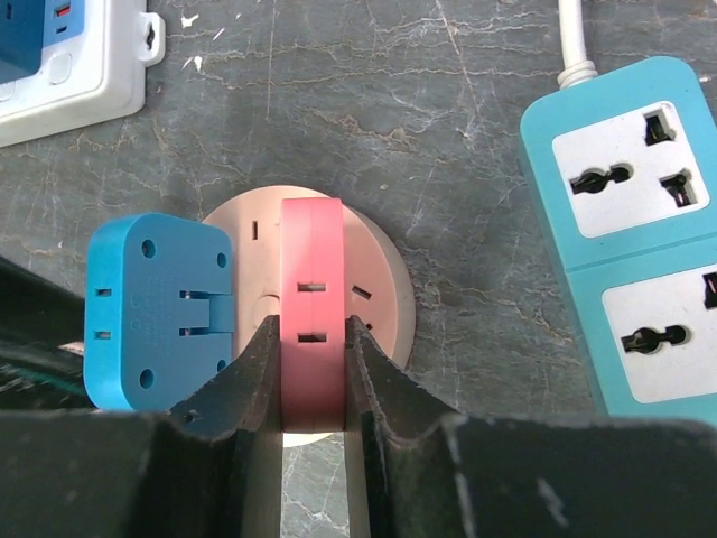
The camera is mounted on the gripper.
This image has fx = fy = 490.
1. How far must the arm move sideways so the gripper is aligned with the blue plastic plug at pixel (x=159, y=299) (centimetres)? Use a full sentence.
Relative to the jaws, the side-to-side position of the blue plastic plug at pixel (x=159, y=299) is 4.9 cm to the left.
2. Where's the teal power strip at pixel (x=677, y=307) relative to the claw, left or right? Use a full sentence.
To line up with the teal power strip at pixel (x=677, y=307), the gripper must shift right.
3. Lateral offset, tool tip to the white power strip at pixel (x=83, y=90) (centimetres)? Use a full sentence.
Lining my fingers up with the white power strip at pixel (x=83, y=90) takes a sideways move of 11.4 cm to the left.
